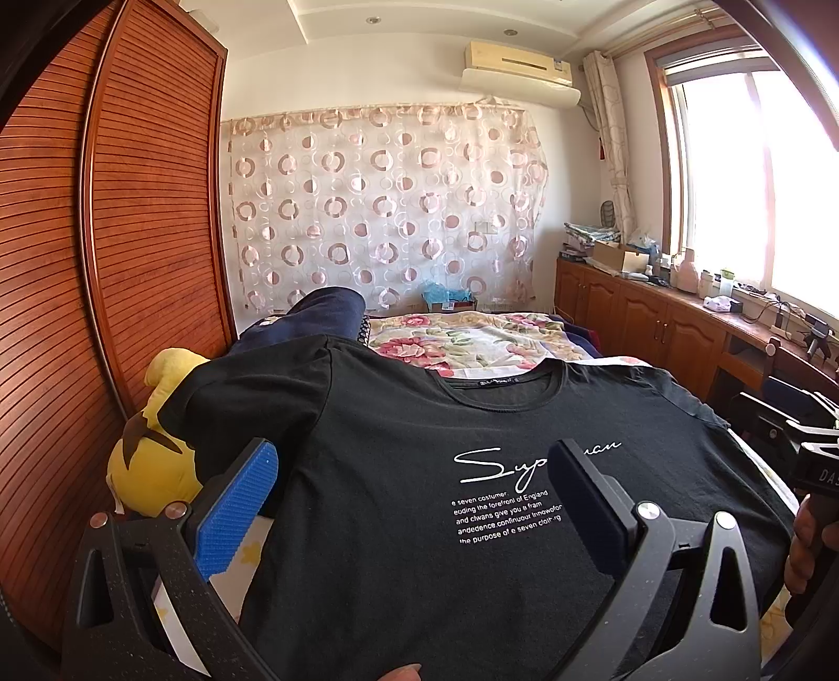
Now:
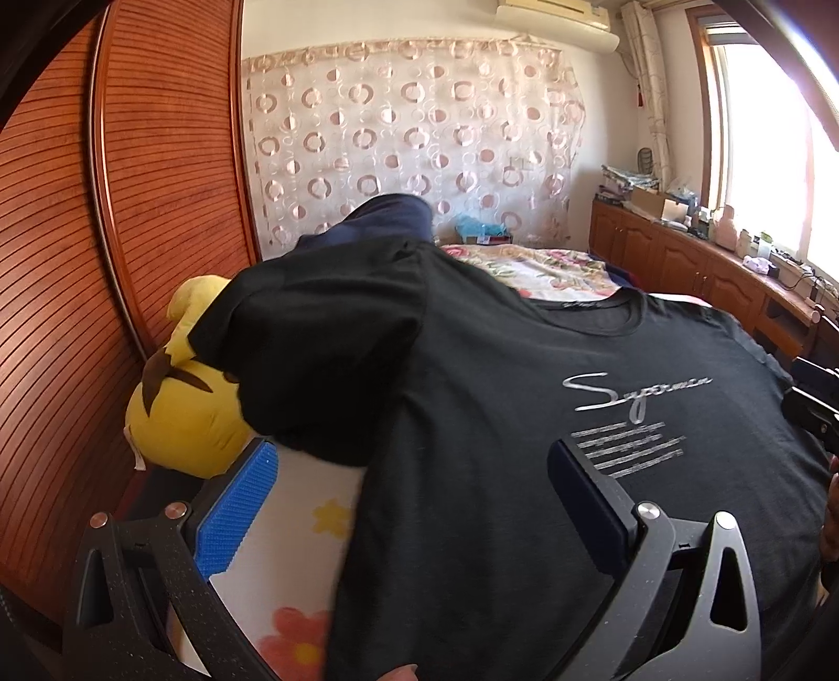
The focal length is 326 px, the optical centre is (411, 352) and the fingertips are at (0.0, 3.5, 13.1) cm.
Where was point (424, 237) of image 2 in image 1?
[345, 333]
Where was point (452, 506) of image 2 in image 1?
[331, 552]
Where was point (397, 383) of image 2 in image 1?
[297, 461]
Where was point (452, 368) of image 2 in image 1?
[341, 451]
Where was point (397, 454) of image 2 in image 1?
[291, 511]
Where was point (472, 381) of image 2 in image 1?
[361, 461]
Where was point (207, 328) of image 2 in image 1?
[172, 408]
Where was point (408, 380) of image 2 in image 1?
[304, 460]
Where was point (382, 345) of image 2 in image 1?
[290, 432]
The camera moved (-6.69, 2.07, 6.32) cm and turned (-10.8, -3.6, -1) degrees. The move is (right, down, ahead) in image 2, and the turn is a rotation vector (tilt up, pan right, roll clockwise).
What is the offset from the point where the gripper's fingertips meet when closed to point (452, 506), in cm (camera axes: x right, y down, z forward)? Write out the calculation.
Match in image 1: (331, 552)
Lens distortion: too large to triangulate
Depth ~ 16.0 cm
Right of the camera ~ 2.2 cm
Down from the camera ~ 8.3 cm
From the fingertips = (right, down, depth) - fingertips = (2.2, 8.3, 16.0) - (0.0, 3.5, 13.1) = (2.2, 4.8, 2.9) cm
Between the fingers? no
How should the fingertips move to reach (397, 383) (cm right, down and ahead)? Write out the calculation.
Match in image 1: (297, 461)
Lens distortion: too large to triangulate
Depth ~ 19.9 cm
Right of the camera = (x - centre x) * depth / focal length = (397 - 411) * 19.9 / 326 = -0.9 cm
Down from the camera = (y - centre y) * depth / focal length = (383 - 352) * 19.9 / 326 = 1.9 cm
From the fingertips = (right, down, depth) - fingertips = (-0.9, 1.9, 19.9) - (0.0, 3.5, 13.1) = (-0.9, -1.6, 6.8) cm
Between the fingers? no
